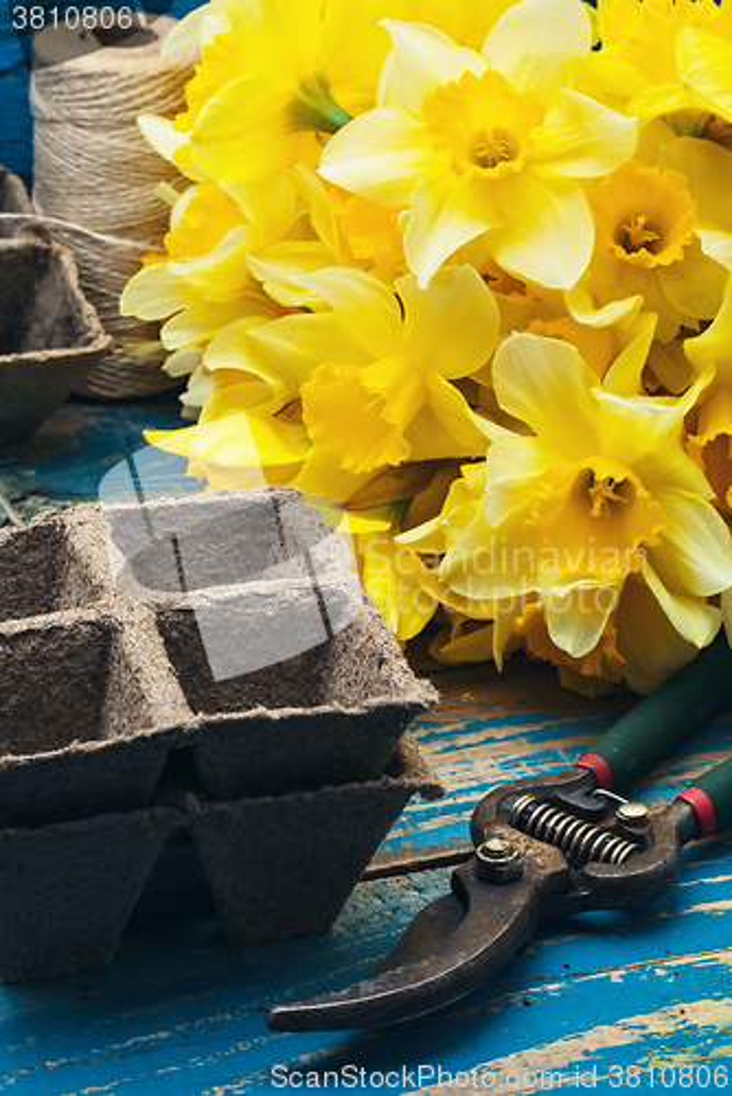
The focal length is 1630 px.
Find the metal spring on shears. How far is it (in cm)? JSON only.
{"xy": [568, 834], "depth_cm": 42.0}
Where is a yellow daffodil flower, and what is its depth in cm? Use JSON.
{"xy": [397, 367], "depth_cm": 48.0}
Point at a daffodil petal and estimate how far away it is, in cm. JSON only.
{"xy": [549, 391], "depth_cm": 45.3}
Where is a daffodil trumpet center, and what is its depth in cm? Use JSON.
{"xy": [592, 522], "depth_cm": 46.2}
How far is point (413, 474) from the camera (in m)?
0.510
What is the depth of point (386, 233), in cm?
48.8
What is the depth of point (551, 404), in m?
0.454
